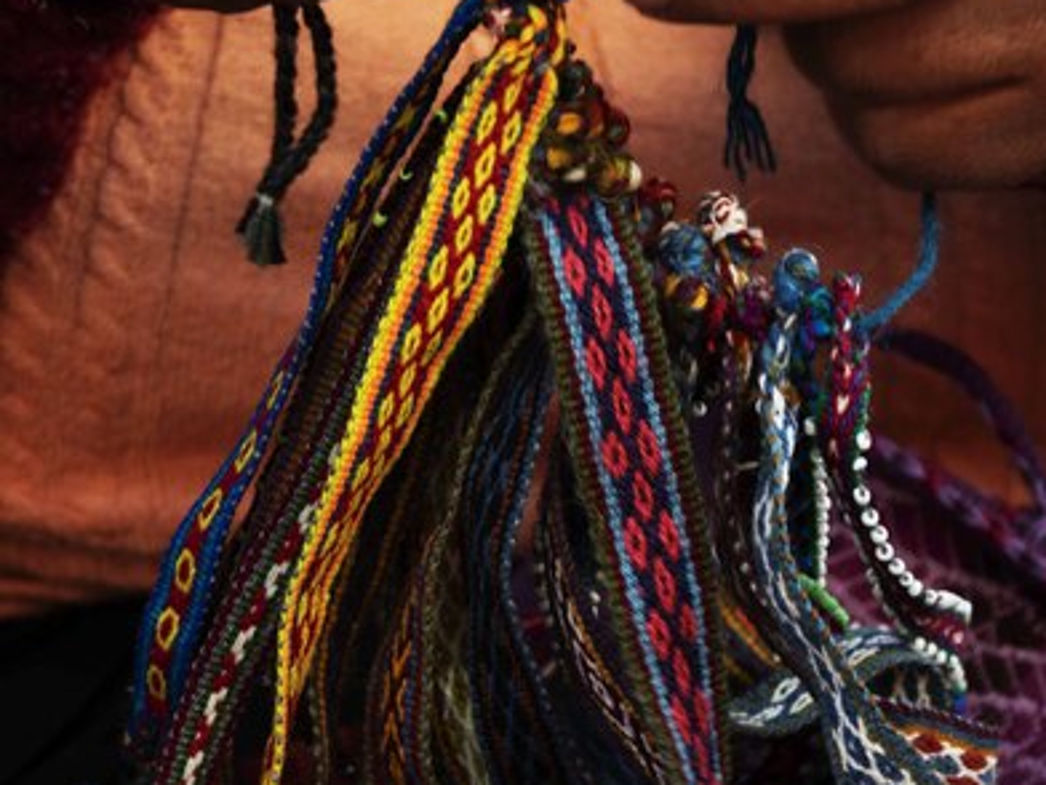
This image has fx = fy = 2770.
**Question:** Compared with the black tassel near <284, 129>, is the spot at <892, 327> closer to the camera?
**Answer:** no

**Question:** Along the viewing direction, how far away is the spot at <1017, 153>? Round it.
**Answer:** 51 cm

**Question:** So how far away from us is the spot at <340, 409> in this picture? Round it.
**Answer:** 46 cm

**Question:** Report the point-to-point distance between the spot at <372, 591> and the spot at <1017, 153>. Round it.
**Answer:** 14 cm

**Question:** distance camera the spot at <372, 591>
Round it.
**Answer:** 50 cm

